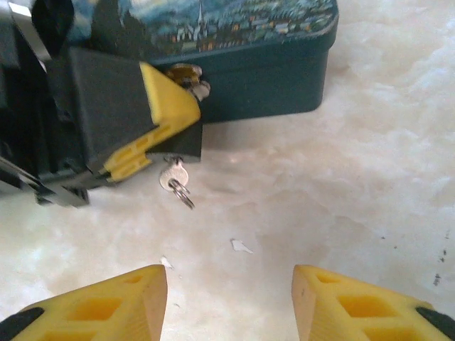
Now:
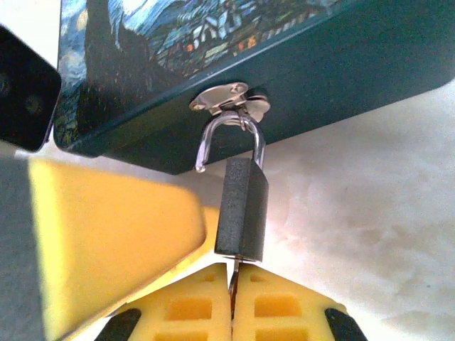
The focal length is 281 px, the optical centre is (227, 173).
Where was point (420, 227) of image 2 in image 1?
[288, 146]
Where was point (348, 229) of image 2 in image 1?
[249, 150]
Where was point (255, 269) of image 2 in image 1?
on the gripper
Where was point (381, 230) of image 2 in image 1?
[268, 149]
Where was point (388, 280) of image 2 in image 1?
[270, 176]
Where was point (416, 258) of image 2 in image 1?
[285, 162]
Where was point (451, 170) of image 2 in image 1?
[303, 117]
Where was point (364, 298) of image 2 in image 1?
[256, 188]
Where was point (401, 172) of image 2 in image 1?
[279, 118]
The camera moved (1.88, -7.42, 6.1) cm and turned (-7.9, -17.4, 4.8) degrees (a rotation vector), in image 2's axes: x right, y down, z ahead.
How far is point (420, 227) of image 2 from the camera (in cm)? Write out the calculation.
Same point in image 1: (288, 146)
Lens distortion: small
With the camera's turn undone = (288, 146) rotated by (7.9, 17.4, -4.8) degrees = (385, 90)
Shift in y = 90 − 227 = -137 px
Pixels from centre = 90 − 173 = -83 px
Depth = (focal length × move down − pixels from centre × move ahead) / shift = (281 × (-7.42) − (-83) × 6.1) / (-137) = (-2085.02 − (-506.3)) / (-137) = -1578.72 / (-137) = 11.5 cm
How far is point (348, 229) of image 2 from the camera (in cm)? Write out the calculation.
Same point in image 1: (249, 150)
Lens distortion: small
With the camera's turn undone = (249, 150) rotated by (7.9, 17.4, -4.8) degrees = (337, 101)
Shift in y = 101 − 229 = -128 px
Pixels from centre = 101 − 173 = -72 px
Depth = (focal length × move down − pixels from centre × move ahead) / shift = (281 × (-7.42) − (-72) × 6.1) / (-128) = (-2085.02 − (-439.2)) / (-128) = -1645.82 / (-128) = 12.9 cm
